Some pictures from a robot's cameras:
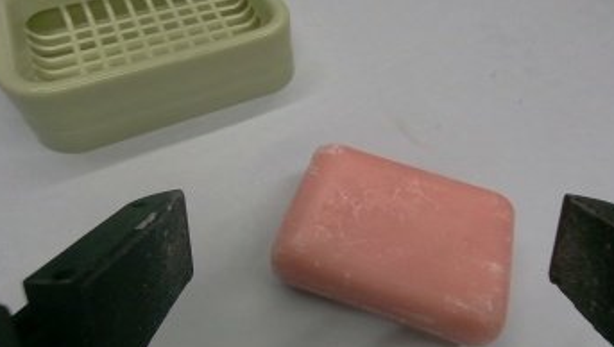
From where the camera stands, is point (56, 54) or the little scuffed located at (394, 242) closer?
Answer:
The little scuffed located at (394, 242)
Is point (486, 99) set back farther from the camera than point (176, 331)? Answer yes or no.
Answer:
Yes
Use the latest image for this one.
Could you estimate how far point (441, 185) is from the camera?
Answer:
0.14 metres
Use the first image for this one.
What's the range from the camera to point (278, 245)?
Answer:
0.13 metres
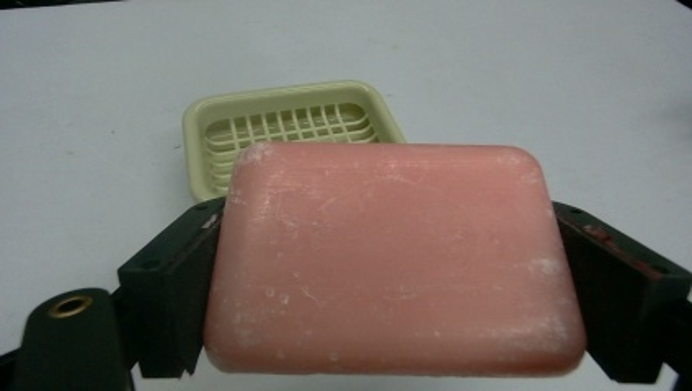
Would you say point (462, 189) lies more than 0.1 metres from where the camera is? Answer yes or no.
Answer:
No
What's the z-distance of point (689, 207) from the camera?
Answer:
0.25 metres
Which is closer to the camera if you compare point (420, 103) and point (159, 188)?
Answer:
Point (159, 188)
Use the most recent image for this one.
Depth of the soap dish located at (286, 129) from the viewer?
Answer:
0.23 metres
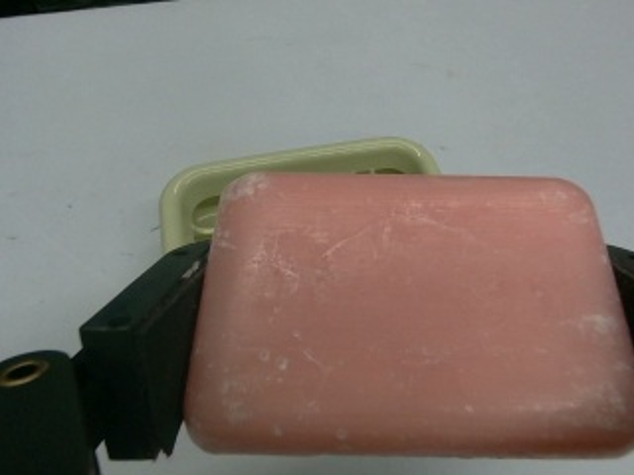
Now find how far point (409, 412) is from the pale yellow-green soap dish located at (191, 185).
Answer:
0.15 metres
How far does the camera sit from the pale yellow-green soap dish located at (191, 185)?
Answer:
0.19 metres
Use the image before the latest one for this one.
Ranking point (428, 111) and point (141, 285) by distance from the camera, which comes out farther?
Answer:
Point (428, 111)
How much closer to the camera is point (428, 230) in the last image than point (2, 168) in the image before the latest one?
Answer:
0.13 metres
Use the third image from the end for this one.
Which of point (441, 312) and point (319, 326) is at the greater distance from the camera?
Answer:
Point (319, 326)
